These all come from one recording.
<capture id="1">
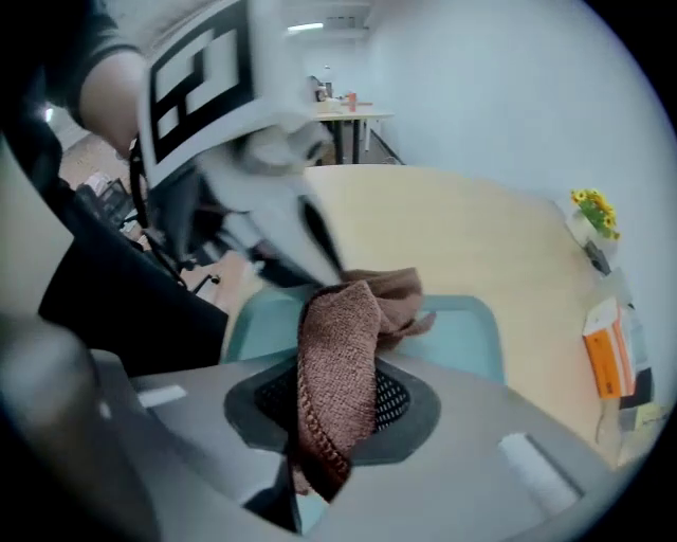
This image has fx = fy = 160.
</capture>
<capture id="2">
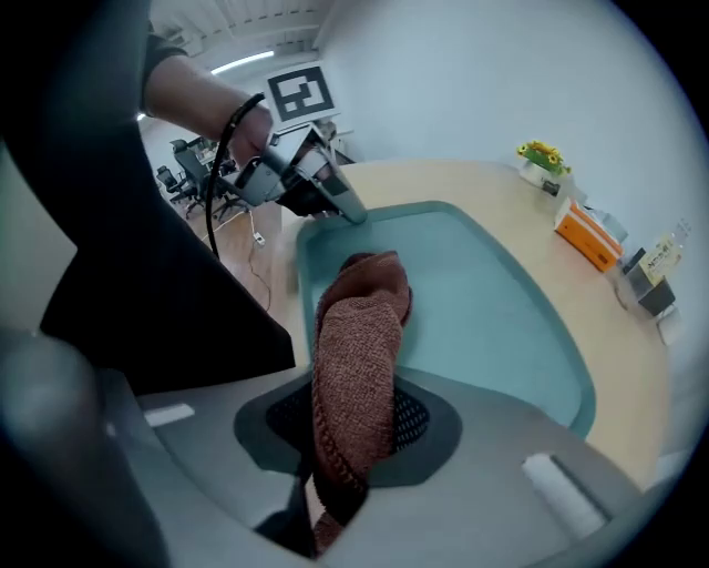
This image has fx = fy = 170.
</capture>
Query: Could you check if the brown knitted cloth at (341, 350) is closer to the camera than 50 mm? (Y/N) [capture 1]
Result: N.
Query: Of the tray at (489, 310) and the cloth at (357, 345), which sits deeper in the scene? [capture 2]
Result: tray
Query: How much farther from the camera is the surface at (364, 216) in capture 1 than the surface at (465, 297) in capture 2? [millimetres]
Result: 61
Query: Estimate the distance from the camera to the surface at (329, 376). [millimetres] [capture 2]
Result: 78
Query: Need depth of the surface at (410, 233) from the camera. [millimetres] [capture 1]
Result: 190
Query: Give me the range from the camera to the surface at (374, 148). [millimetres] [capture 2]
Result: 1725
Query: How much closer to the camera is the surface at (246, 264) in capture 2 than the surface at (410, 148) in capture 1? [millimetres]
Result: 247
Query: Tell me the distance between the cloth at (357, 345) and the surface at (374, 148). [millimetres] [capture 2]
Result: 2323
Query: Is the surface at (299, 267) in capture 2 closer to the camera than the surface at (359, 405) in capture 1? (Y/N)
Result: N.
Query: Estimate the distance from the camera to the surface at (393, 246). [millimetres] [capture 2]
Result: 196
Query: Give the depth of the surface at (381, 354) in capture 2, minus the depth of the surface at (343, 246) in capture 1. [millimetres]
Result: -98
